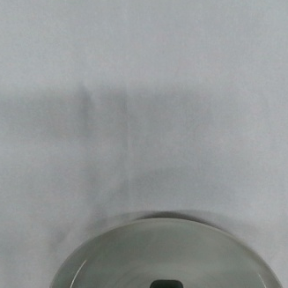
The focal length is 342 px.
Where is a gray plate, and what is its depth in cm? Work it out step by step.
Pixel: (100, 276)
Edges: (51, 284), (279, 282)
Apparent size = √((279 − 51)² + (284 − 282)²) = 228 px
Real size ≈ 17.1 cm
Depth = focal length × real size / apparent size = 342 × 17.1 / 228 = 25.7 cm
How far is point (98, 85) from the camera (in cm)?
22.3
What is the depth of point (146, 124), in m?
0.23
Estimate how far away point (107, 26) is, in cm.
21.2
